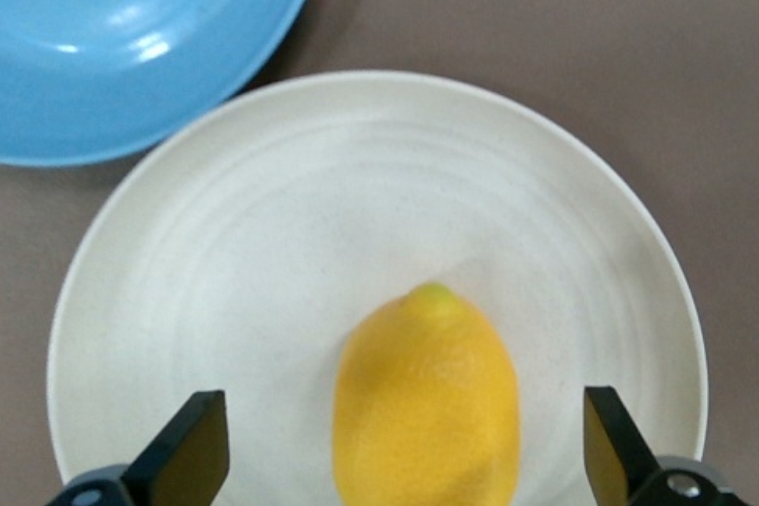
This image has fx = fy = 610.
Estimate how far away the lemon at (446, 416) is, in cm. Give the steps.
Actual size ≈ 6.2 cm
Edge pixels: (333, 416), (519, 416)
Size in the image = 519 - 333 = 186 px
Distance from the camera = focal length * actual size / size in the image = 610 * 6.2 / 186 = 20.3 cm
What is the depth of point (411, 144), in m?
0.213
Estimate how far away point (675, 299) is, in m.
0.201
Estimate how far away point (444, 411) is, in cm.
18.9
